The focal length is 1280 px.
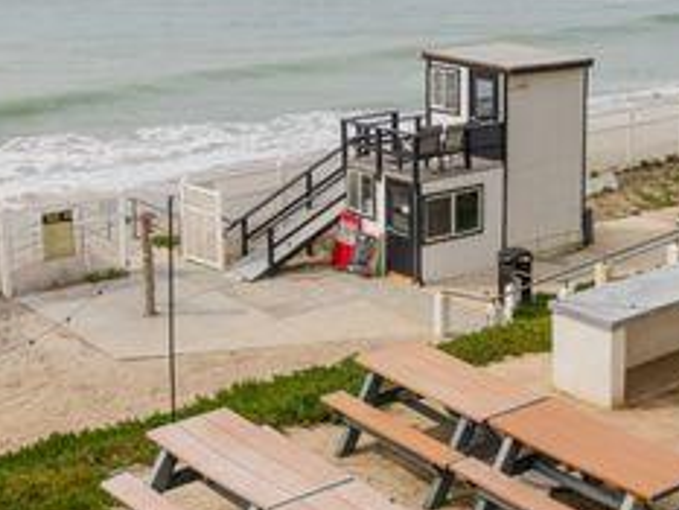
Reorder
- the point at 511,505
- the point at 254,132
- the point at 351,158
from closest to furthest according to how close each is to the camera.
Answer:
1. the point at 511,505
2. the point at 351,158
3. the point at 254,132

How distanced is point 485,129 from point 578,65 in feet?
6.57

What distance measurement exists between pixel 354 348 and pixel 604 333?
5.32m

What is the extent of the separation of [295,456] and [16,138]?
102ft

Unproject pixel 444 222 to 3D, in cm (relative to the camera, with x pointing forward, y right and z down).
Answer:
(1939, 160, -49)

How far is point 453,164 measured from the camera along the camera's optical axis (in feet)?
64.0

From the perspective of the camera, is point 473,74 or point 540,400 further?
point 473,74

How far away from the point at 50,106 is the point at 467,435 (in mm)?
35252

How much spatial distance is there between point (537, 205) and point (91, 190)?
12961 mm

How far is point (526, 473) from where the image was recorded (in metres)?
9.76

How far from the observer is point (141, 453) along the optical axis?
1103 cm

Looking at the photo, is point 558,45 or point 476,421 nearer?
point 476,421

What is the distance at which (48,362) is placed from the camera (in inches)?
651

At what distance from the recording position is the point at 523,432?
9384 millimetres

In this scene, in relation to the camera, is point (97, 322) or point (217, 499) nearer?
point (217, 499)

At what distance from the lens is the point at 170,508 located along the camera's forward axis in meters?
8.91

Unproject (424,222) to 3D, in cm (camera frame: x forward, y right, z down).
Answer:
(1909, 127, -48)

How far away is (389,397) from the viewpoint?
1168cm

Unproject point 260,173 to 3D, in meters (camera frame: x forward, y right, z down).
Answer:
(21.96, -1.33, -1.40)

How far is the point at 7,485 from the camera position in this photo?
10540 millimetres

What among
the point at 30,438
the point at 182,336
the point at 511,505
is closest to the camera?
the point at 511,505

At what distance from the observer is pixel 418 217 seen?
1903 centimetres

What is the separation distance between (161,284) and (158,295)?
673mm
